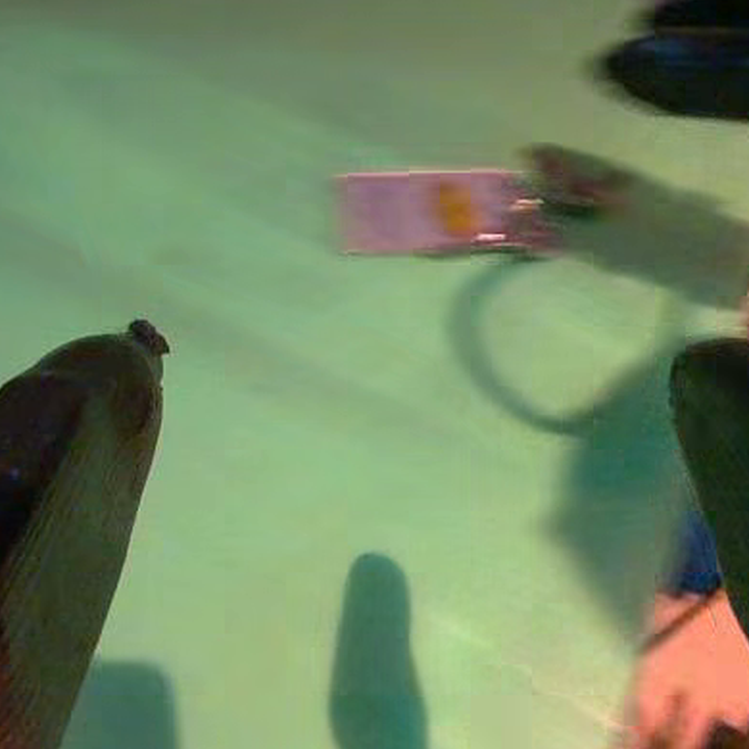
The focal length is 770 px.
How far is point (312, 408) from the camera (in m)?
0.26
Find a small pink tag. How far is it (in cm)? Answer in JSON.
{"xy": [400, 210], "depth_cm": 34.1}
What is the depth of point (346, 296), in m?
0.30
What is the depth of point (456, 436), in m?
0.26
